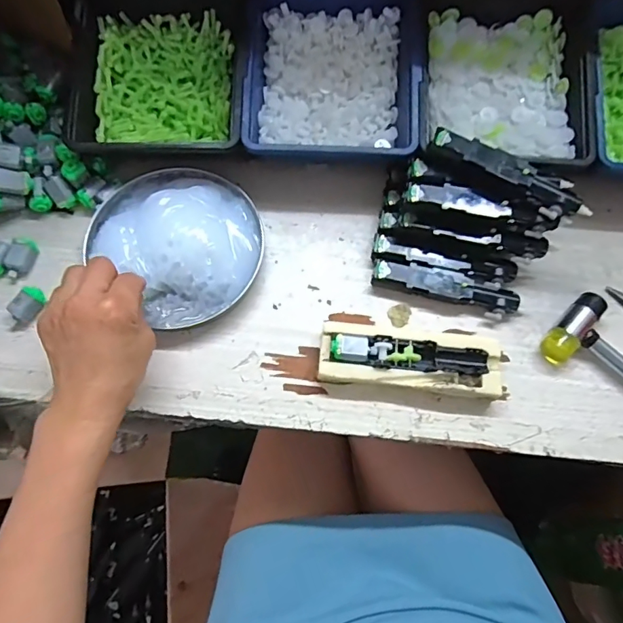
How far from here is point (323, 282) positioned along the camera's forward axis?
0.412 meters

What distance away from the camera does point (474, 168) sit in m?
0.368

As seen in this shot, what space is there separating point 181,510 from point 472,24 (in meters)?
0.698

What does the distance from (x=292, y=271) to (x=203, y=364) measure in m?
0.108

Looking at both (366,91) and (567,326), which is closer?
(567,326)

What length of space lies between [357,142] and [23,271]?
302 mm

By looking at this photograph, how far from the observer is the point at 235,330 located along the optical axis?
1.303 ft

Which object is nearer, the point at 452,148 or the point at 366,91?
the point at 452,148

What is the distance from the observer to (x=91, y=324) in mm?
295

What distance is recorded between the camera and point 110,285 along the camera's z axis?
0.324 meters

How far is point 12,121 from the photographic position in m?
0.420

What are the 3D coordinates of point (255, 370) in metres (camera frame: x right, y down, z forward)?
(-0.045, 0.047, 0.387)

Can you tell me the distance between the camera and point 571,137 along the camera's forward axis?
40.9 cm

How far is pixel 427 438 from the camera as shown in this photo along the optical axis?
1.228 ft

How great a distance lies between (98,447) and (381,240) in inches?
10.36

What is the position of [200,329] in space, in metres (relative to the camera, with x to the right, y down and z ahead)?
(-0.091, 0.015, 0.395)

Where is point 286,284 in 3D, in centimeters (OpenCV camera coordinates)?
(-2.1, -2.3, 41.0)

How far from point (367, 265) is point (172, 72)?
0.250 m

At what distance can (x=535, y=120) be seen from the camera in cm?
42.1

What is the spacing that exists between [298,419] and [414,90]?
0.287m

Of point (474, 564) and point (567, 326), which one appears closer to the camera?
point (567, 326)
